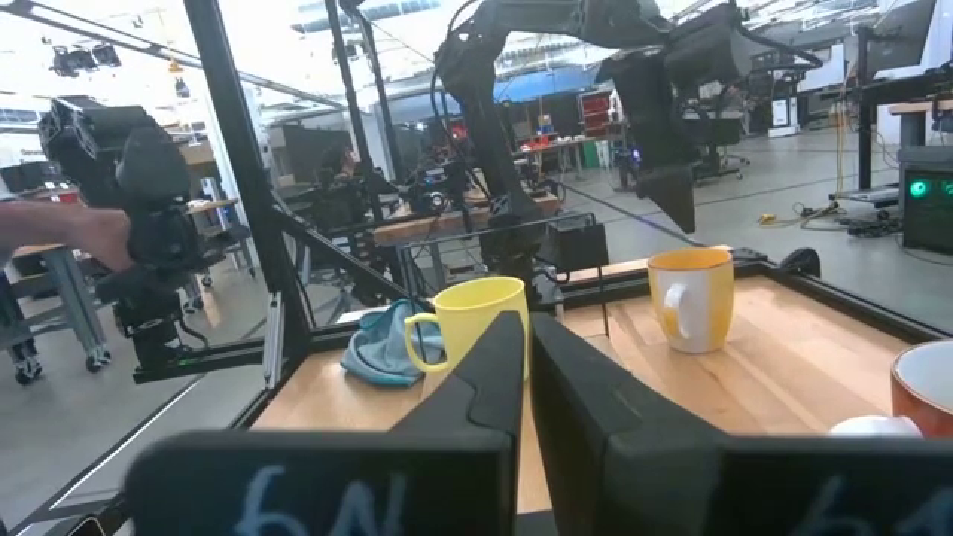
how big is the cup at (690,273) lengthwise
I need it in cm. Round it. 12
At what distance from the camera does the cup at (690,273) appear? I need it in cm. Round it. 51
